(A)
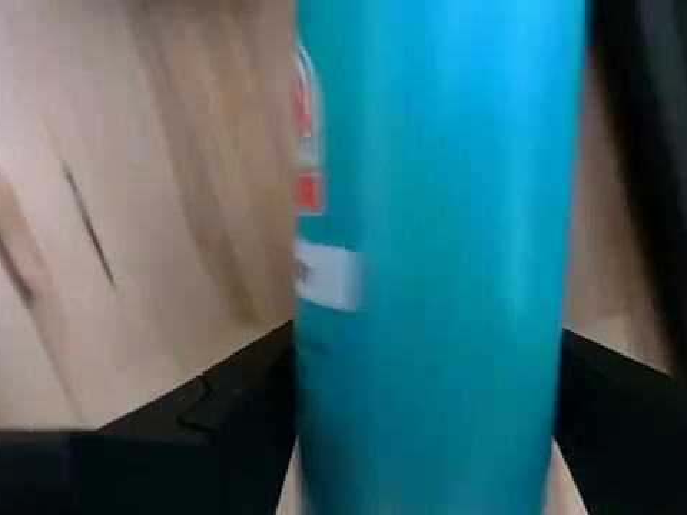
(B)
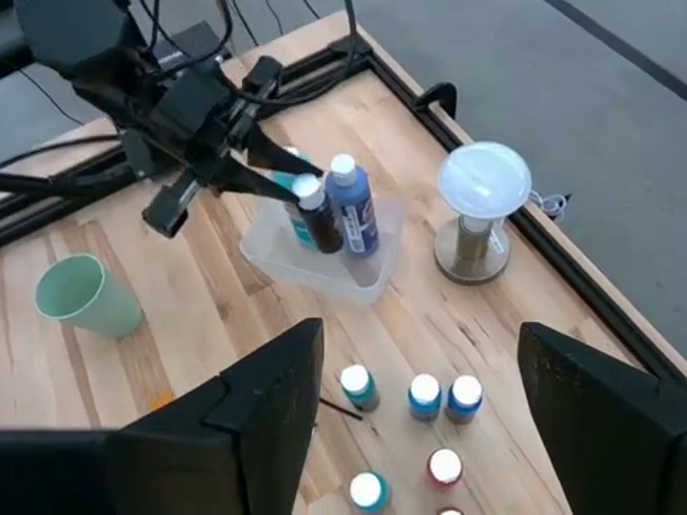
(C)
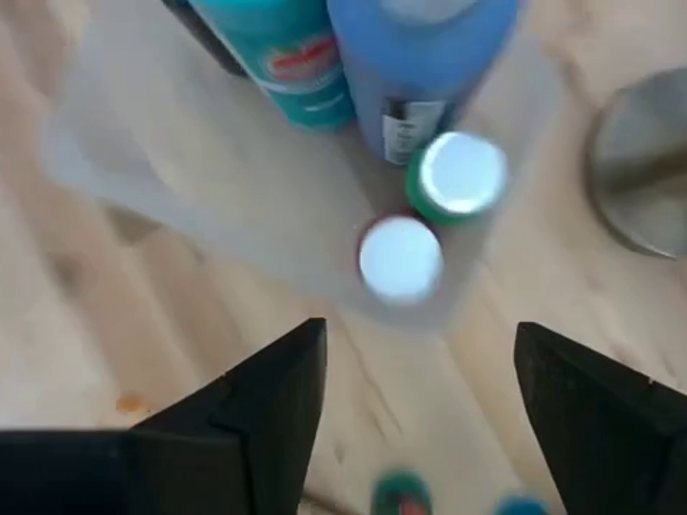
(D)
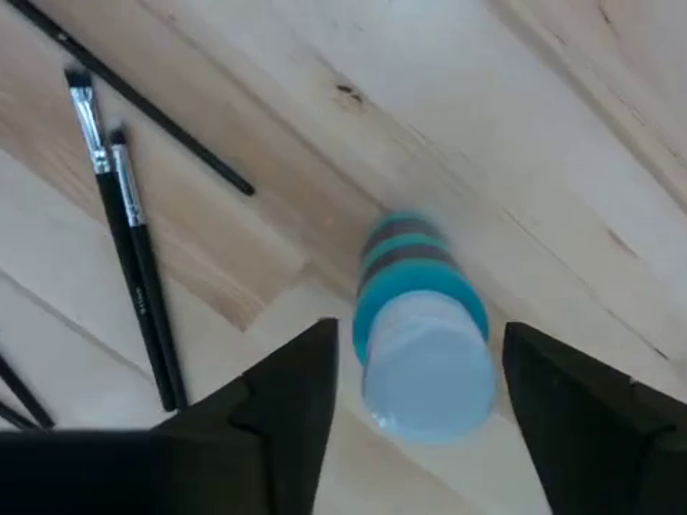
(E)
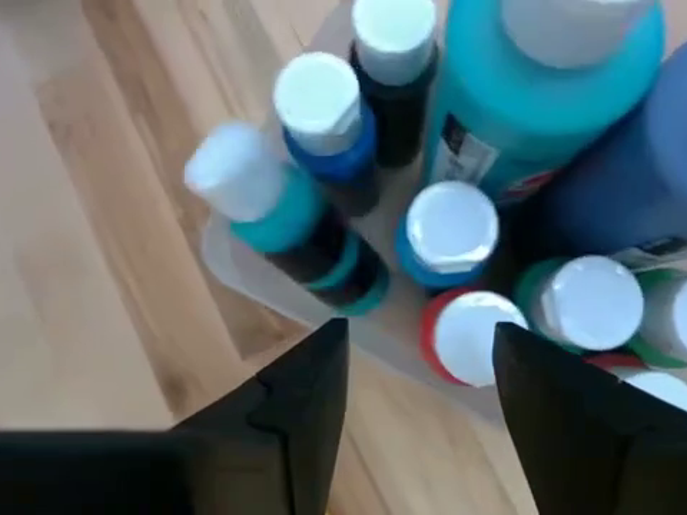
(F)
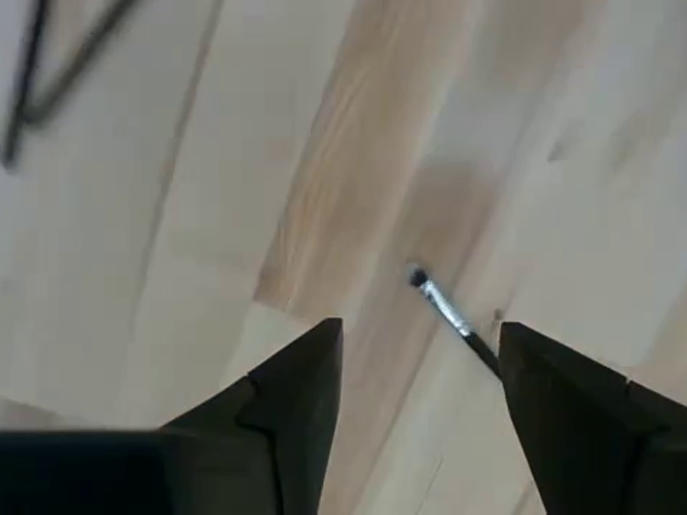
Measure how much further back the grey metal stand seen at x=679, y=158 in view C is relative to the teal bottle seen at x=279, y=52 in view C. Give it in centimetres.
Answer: About 5.3 centimetres
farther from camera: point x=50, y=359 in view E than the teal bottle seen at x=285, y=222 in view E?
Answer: Yep
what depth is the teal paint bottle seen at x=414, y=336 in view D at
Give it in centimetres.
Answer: About 8.8 centimetres
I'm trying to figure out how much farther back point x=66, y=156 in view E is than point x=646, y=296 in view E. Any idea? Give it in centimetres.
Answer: About 13.1 centimetres
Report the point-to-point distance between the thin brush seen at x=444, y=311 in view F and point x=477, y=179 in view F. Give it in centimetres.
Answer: About 5.9 centimetres
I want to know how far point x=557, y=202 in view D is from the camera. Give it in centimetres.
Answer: About 17.3 centimetres
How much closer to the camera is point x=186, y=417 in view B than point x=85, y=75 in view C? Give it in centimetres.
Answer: 19.7 centimetres
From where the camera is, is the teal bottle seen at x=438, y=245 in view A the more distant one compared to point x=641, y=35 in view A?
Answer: Nope
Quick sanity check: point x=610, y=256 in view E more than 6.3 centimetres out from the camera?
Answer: Yep
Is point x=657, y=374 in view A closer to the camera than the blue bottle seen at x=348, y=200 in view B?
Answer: Yep
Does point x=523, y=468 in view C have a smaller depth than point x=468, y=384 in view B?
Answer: Yep
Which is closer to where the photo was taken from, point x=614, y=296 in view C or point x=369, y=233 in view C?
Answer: Point x=369, y=233 in view C
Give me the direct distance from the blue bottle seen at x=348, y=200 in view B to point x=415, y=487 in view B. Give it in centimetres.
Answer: About 31.9 centimetres
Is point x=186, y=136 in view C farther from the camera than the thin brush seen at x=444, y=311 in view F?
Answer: Yep
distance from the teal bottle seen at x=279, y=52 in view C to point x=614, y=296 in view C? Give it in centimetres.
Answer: About 20.7 centimetres
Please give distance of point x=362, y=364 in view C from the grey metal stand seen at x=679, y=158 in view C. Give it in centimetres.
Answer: About 18.2 centimetres
